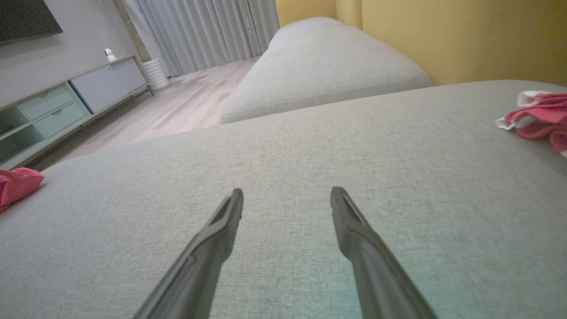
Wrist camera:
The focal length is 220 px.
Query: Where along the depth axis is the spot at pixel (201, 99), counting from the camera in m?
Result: roughly 2.07 m
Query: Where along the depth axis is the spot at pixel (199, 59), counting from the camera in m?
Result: roughly 3.42 m
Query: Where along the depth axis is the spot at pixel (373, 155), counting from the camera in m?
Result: roughly 0.22 m
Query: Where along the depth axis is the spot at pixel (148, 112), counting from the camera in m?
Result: roughly 2.14 m
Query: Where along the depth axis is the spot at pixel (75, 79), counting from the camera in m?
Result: roughly 1.80 m
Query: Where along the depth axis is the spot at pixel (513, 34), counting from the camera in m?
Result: roughly 0.37 m
